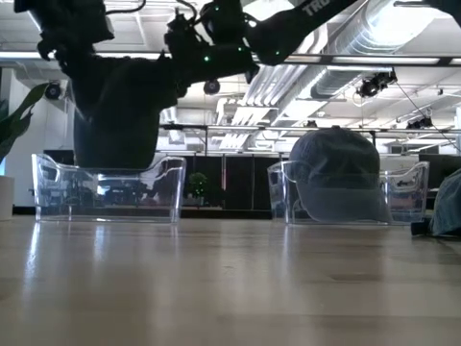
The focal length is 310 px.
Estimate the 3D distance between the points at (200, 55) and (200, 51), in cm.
0.8
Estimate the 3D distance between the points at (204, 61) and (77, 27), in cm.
22.3
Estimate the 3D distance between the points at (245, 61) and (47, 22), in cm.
34.4
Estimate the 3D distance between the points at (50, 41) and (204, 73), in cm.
24.4
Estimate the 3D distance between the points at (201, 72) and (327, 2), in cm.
22.1
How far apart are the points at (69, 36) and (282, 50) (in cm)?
33.7
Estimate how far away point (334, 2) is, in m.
0.48
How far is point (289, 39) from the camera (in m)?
0.50
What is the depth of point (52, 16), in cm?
53.3
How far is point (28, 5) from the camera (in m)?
0.54
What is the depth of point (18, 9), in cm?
54.2
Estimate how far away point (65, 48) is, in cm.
50.2
